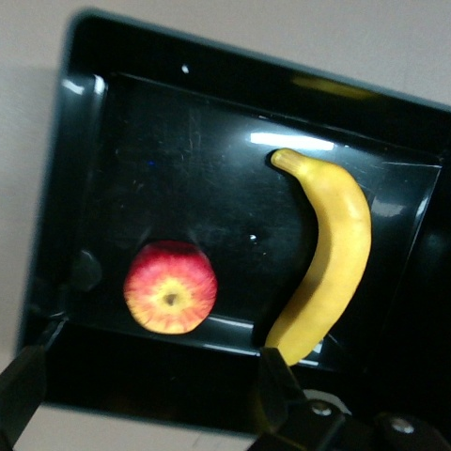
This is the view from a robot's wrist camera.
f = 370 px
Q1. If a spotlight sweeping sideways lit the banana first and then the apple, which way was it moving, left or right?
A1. left

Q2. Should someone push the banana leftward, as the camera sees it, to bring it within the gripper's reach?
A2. yes

